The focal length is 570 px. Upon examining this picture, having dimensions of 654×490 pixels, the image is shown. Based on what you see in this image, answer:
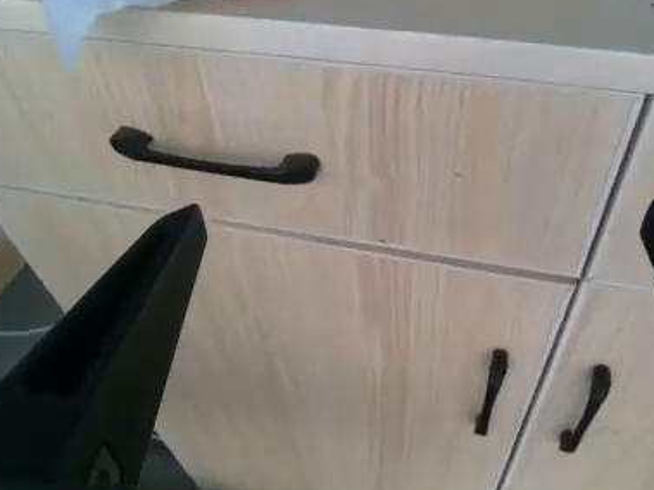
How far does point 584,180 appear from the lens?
224 millimetres

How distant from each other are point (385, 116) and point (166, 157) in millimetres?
111

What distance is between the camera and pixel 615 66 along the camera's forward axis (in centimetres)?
18.0

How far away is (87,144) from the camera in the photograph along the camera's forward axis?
0.300m

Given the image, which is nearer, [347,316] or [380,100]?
[380,100]

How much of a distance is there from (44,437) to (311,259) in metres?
0.255

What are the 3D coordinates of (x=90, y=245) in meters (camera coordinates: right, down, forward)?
(-0.153, 0.001, 0.386)

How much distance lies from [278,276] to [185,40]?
0.160 meters

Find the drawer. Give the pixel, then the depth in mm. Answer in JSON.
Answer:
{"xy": [354, 159], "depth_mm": 251}

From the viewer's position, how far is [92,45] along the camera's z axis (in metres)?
0.248

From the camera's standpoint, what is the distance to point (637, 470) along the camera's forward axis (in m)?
0.444

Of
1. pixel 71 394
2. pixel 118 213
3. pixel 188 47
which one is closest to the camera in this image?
pixel 71 394

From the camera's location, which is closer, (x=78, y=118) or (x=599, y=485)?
(x=78, y=118)

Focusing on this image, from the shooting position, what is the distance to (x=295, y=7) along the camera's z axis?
204mm

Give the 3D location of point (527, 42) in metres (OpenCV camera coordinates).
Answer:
(0.067, -0.068, 0.183)

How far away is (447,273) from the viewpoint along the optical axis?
0.298m

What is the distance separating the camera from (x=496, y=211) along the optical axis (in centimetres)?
25.2
